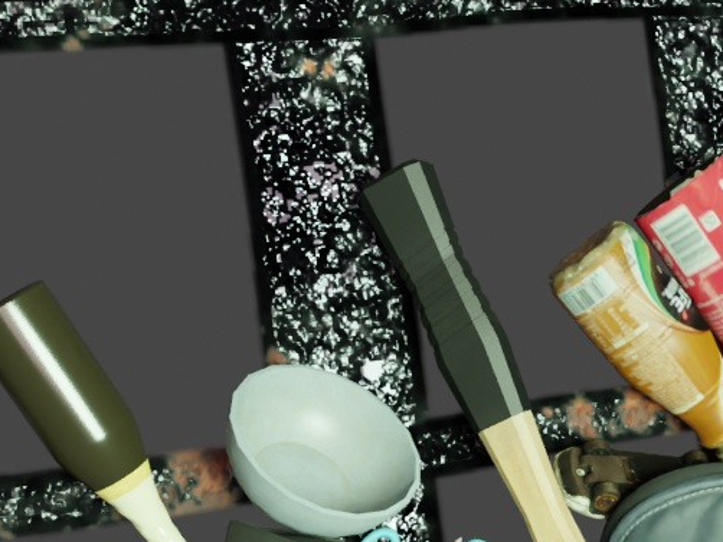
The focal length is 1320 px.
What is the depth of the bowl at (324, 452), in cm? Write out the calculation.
Edges: (226, 452), (418, 452)
Physical size ≈ 10.1 cm
Apparent size = 418 - 226 = 192 px
Distance = focal length · physical size / apparent size = 1320 · 10.1 / 192 = 69.4 cm
